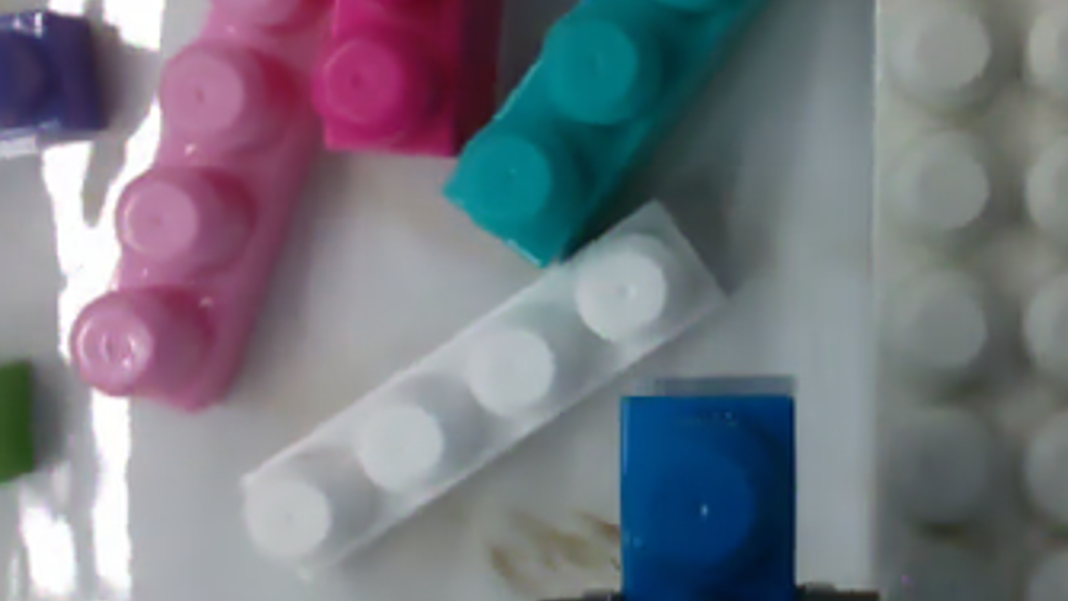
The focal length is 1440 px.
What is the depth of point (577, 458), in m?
0.38
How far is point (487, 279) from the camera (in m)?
0.38
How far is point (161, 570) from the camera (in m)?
0.39
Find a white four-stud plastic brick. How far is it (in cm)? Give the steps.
Location: (605, 308)
Edge pixels: (441, 347), (509, 447)
Apparent span = √((509 − 441)² + (447 − 347)²) = 121 px
Physical span ≈ 3.0 cm
Distance from the camera = focal length × physical span ÷ apparent span = 1440 × 3.0 ÷ 121 = 35.7 cm
